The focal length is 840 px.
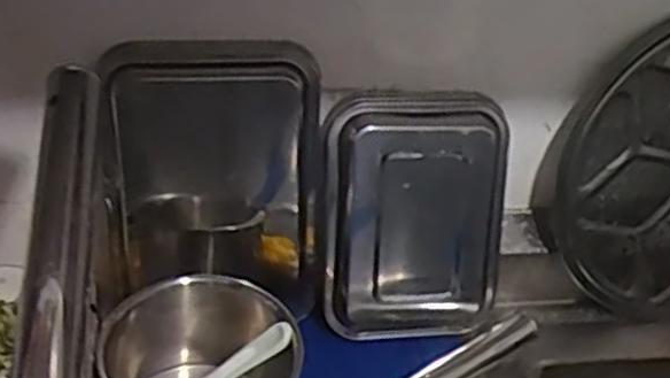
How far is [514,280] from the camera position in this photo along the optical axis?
994 mm

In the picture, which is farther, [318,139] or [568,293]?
[568,293]

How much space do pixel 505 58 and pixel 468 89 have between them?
0.176ft

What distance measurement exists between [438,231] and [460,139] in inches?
4.29

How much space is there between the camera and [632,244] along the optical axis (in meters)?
0.964

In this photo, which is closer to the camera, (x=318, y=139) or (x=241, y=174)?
(x=318, y=139)

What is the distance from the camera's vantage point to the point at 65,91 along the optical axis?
0.590 meters

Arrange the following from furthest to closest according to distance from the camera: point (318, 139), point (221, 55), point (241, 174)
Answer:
point (241, 174) > point (318, 139) > point (221, 55)

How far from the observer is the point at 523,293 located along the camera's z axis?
100.9 centimetres

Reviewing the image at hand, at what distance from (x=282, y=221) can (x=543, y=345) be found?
21.78 inches

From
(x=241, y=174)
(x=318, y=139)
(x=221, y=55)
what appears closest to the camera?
(x=221, y=55)

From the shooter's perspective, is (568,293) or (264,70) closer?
(264,70)

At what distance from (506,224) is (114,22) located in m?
0.483

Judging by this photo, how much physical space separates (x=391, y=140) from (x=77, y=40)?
326 millimetres

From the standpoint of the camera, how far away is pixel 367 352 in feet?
3.100

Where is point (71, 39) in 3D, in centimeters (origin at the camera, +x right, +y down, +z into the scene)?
(-25.3, -14.3, 81.0)

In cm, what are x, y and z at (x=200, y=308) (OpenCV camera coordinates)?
(-14.4, 12.7, 90.3)

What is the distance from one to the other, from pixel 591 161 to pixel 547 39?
146mm

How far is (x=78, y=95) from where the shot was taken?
57.6 centimetres

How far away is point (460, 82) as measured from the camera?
0.889 meters

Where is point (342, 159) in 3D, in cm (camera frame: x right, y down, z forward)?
(0.8, -3.2, 89.1)

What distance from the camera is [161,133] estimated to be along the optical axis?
954 millimetres

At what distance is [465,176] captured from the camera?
877mm
